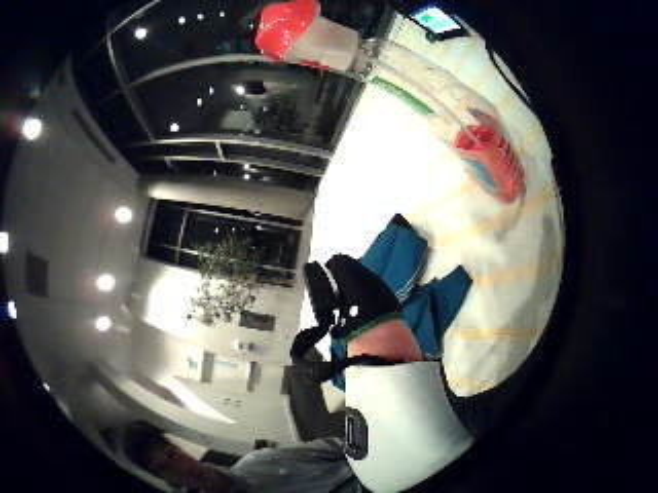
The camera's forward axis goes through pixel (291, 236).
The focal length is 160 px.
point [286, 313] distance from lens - 3.33 m
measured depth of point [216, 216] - 3.59 m
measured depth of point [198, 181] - 2.53 m
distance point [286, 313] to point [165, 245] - 3.30 m
